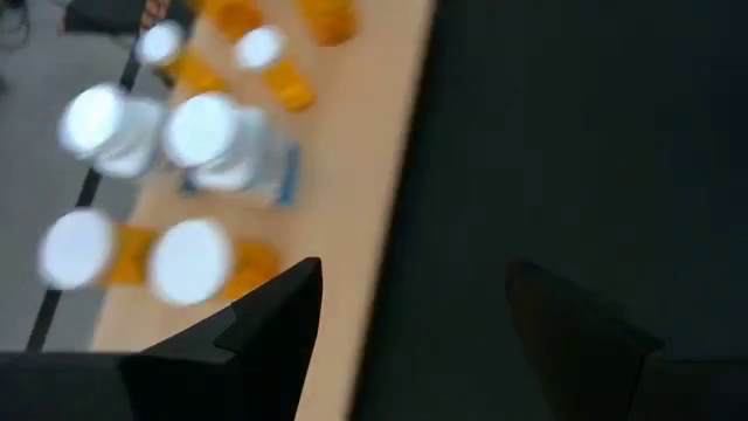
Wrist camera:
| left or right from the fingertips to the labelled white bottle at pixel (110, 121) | Left |
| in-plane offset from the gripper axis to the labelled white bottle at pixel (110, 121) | 15.7 cm to the left / 3.3 cm up |
